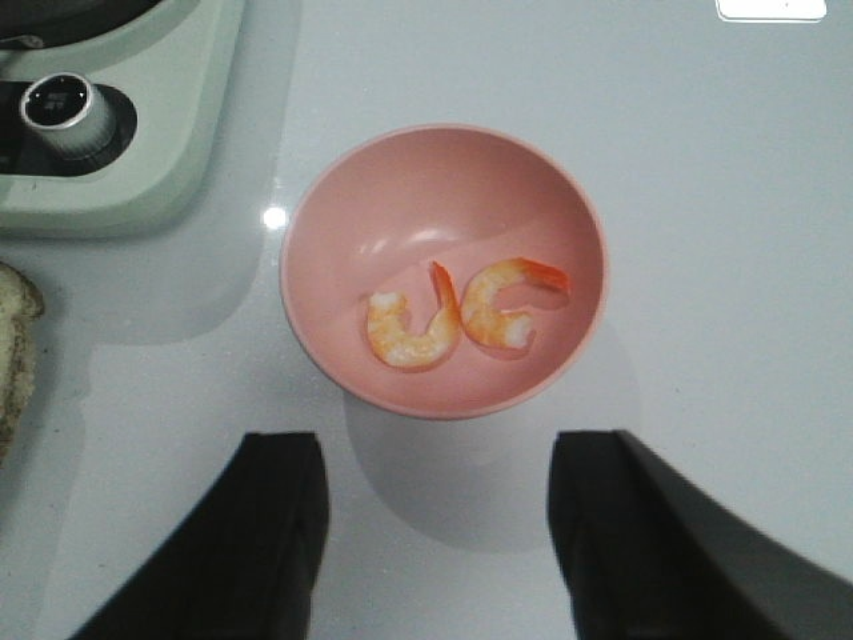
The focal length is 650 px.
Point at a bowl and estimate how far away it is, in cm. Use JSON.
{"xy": [460, 196], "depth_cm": 32.4}
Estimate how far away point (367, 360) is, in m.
0.304
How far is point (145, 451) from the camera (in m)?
0.305
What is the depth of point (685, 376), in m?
0.311
